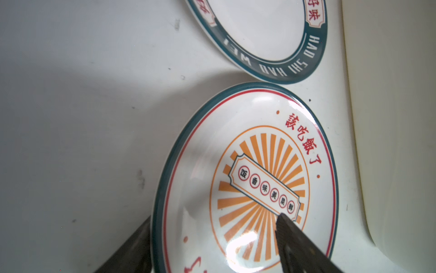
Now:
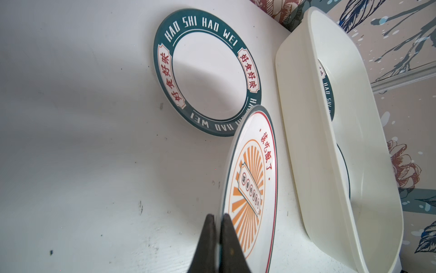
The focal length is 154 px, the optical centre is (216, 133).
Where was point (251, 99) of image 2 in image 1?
[310, 37]
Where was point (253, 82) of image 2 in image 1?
[314, 12]
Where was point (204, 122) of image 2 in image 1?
[243, 57]
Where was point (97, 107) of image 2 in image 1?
[64, 0]
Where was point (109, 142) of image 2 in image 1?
[86, 64]
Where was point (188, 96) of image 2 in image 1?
[220, 13]
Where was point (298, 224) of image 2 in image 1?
[359, 222]
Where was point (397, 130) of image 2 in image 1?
out of view
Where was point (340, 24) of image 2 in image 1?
out of view
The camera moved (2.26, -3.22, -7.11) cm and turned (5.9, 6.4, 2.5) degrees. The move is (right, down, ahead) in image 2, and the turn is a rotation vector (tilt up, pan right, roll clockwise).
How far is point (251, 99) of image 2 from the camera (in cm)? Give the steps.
In image 1: (310, 37)
Lens distortion: small, but non-square pixels can throw off triangulation
Depth ≈ 26.3 cm
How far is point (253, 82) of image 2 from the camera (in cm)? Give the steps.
In image 1: (314, 12)
Lens distortion: small, but non-square pixels can throw off triangulation
Depth ≈ 27.1 cm
